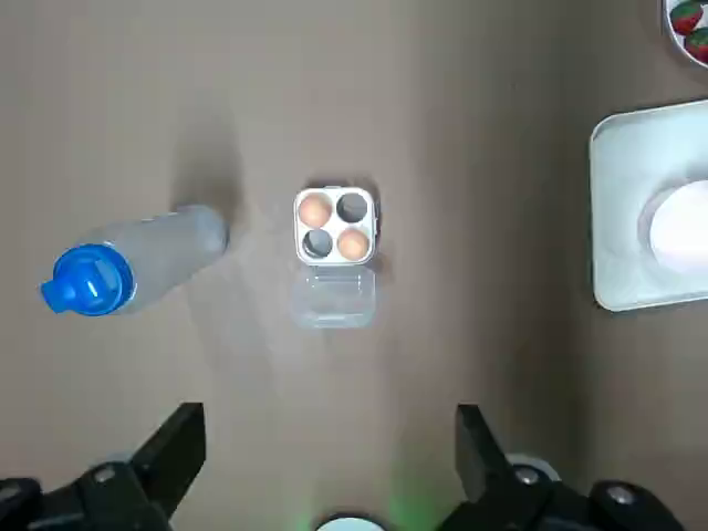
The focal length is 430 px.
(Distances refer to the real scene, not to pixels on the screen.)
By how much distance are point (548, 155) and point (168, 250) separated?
0.48m

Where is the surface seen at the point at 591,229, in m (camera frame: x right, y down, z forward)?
(0.324, -0.058, 0.587)

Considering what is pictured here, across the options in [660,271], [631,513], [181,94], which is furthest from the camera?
[660,271]

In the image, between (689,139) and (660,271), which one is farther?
(660,271)

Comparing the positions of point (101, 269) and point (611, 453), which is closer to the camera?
point (101, 269)

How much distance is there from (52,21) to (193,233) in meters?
0.34

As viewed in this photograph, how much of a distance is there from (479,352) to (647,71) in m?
0.43

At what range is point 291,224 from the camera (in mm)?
594

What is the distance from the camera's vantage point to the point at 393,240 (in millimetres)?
596

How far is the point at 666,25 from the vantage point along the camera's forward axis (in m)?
0.53

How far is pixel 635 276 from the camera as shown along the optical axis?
23.66 inches

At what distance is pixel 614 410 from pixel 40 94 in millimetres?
929

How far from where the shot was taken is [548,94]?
548mm

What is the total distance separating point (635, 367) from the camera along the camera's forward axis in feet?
2.08

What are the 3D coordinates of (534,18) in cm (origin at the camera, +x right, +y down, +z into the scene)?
(22.2, -31.5, 52.8)

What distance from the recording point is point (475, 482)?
0.11 m

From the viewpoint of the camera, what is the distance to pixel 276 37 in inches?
21.21
